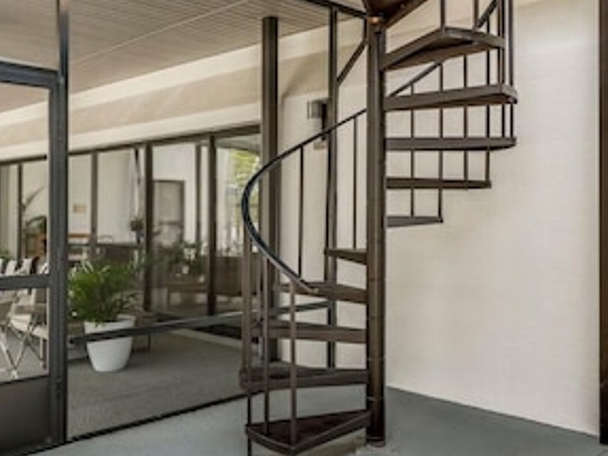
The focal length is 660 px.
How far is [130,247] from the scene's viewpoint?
24.0 feet

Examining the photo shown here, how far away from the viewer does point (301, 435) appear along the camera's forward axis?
3.45 metres

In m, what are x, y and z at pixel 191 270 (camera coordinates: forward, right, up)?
(6.79, -1.14, -0.43)

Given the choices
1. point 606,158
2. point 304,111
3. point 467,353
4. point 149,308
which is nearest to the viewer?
point 606,158

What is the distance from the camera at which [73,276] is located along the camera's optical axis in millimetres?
5504

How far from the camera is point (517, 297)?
169 inches

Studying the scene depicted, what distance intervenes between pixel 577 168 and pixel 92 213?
18.2 ft

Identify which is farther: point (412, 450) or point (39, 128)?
point (39, 128)

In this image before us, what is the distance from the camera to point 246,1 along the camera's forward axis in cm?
508

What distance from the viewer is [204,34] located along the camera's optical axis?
6.02 meters

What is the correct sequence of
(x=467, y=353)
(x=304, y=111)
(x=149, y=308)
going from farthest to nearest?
(x=149, y=308), (x=304, y=111), (x=467, y=353)

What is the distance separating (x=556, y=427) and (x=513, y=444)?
0.44 meters

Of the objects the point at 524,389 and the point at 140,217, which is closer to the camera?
the point at 524,389

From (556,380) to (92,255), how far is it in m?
4.94

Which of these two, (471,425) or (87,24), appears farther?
(87,24)

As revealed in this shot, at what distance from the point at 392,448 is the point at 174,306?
12.0 feet

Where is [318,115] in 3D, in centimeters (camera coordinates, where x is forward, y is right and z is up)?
(546, 13, 94)

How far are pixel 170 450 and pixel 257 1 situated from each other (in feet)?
10.9

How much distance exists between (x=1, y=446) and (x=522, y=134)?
11.8 ft

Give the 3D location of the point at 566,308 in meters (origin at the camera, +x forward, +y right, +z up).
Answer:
(4.04, 1.65, -0.50)

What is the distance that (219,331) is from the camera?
6.82 metres

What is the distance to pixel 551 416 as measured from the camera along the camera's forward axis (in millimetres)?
4133

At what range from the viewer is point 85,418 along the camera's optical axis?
4306mm
